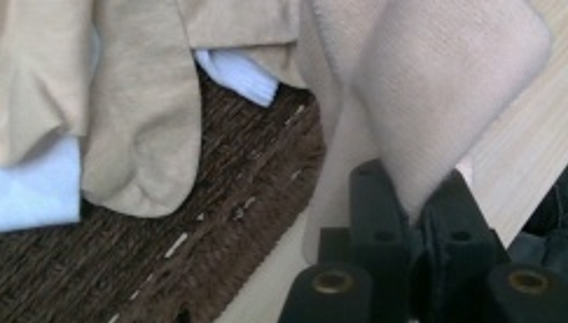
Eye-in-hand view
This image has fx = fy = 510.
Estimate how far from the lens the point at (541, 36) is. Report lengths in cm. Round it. 8
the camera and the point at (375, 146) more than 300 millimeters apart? no
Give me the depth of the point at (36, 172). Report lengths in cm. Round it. 26
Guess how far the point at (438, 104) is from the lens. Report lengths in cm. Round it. 9
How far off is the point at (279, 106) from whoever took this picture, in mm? 295
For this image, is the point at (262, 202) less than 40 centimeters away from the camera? yes
